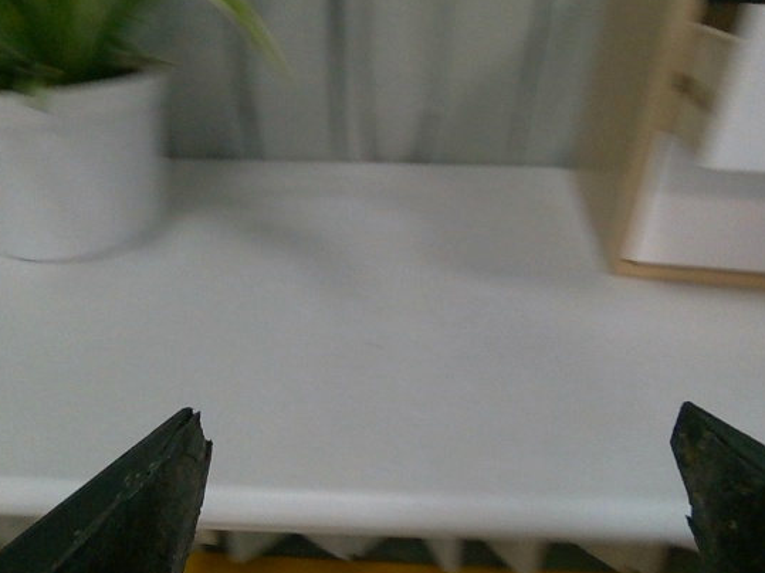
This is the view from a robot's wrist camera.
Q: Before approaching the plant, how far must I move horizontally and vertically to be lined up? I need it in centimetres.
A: 24.0 centimetres left and 4.7 centimetres up, roughly.
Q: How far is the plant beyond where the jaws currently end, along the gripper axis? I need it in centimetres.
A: That'd be 33.5 centimetres.
